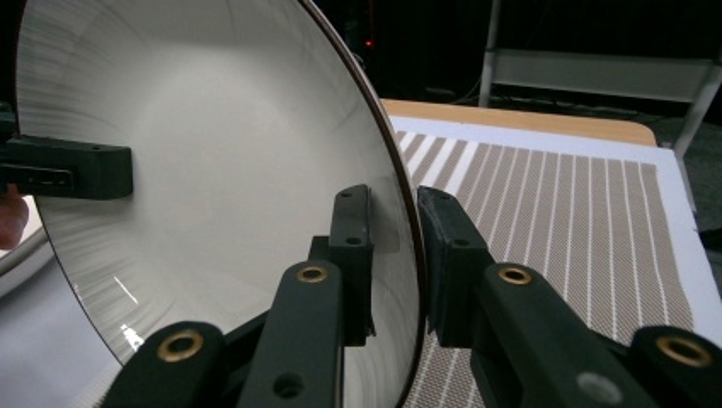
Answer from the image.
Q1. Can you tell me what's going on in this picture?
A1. A gripper is pinching the edge of a big pale dish with a dark rim, while another dark jaw touches it on the left, and a striped woven mat lies on a table behind.

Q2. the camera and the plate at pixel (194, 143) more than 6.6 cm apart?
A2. Yes.

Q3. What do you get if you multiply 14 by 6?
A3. 14 multiplied by 6 is 84.

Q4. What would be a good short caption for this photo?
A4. A dark gripper holds a pale plate upright by its rim above a striped mat.

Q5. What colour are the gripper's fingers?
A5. The gripper's fingers are black, or a very dark green.

